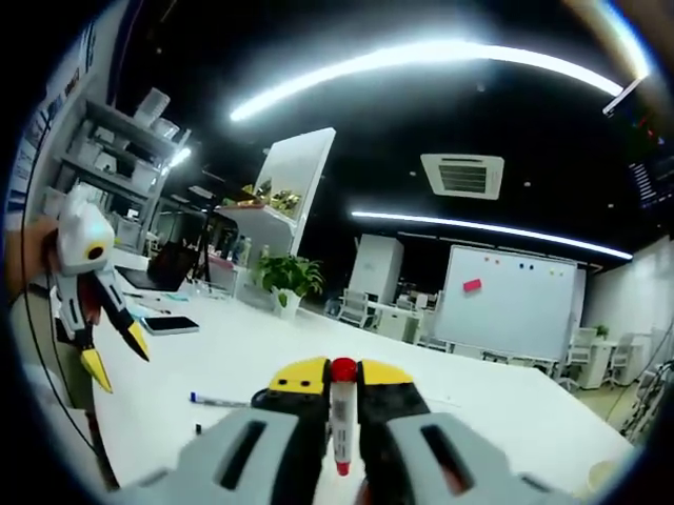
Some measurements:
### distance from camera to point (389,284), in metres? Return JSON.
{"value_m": 5.97}

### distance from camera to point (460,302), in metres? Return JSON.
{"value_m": 1.17}

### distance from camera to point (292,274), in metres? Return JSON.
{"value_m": 1.02}

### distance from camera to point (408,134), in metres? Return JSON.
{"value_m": 2.34}

